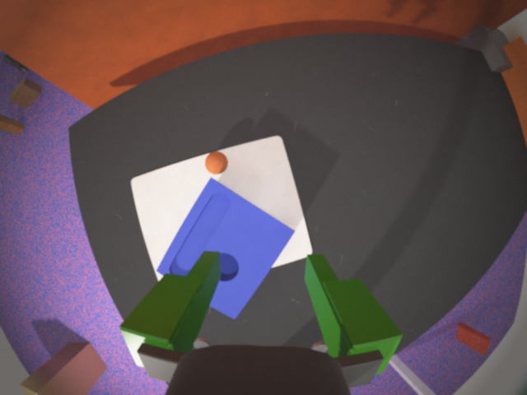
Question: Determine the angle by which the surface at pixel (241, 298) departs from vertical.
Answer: 90°.

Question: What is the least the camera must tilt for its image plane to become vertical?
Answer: 86°.

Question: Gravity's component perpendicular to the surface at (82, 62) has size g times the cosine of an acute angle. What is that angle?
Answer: 90°.

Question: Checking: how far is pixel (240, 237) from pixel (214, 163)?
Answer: 12.5 cm.

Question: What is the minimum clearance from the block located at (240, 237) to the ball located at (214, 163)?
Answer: 0.9 cm.

